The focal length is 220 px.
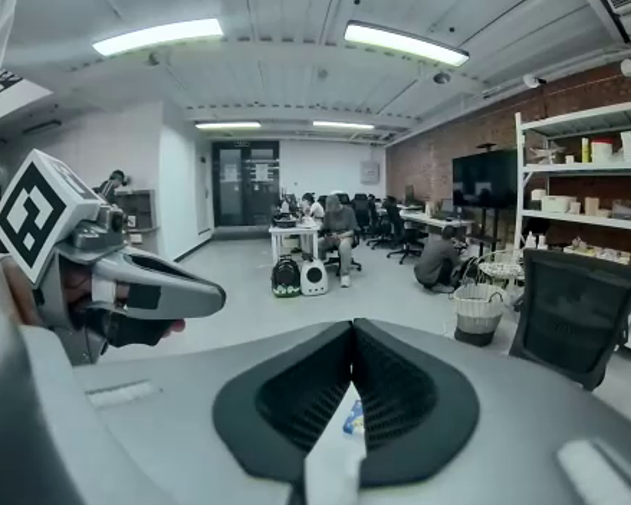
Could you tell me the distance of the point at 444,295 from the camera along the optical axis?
7.212 feet

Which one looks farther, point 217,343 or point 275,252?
point 275,252

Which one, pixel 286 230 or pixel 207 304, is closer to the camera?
pixel 207 304

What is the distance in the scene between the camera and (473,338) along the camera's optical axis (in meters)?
1.349

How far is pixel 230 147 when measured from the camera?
4.923 m

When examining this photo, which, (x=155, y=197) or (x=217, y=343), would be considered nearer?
(x=217, y=343)

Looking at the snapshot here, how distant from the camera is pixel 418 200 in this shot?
4037 mm

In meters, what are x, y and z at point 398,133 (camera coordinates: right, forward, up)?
(1.892, 4.295, 2.764)

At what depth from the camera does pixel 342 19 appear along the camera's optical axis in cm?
130.2

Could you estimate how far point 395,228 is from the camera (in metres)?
3.280

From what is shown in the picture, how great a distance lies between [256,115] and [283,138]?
1129 millimetres

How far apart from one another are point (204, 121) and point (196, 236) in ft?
7.817

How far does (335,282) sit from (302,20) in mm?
2977

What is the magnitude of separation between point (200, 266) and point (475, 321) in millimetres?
3861

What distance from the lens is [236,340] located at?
183.0 centimetres

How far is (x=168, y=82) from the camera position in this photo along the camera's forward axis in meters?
2.365

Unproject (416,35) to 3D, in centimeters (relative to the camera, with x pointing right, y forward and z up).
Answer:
(73.1, 106.6, 169.5)

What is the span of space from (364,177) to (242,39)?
12.672 ft

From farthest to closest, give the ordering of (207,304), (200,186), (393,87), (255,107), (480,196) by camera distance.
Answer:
(200,186)
(255,107)
(393,87)
(480,196)
(207,304)

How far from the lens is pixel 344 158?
480.2 cm

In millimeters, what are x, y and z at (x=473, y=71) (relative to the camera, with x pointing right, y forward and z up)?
(1972, 1711, 2293)

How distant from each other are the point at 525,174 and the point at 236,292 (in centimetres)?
350.3

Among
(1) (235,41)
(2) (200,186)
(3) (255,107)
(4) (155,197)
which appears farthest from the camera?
(2) (200,186)
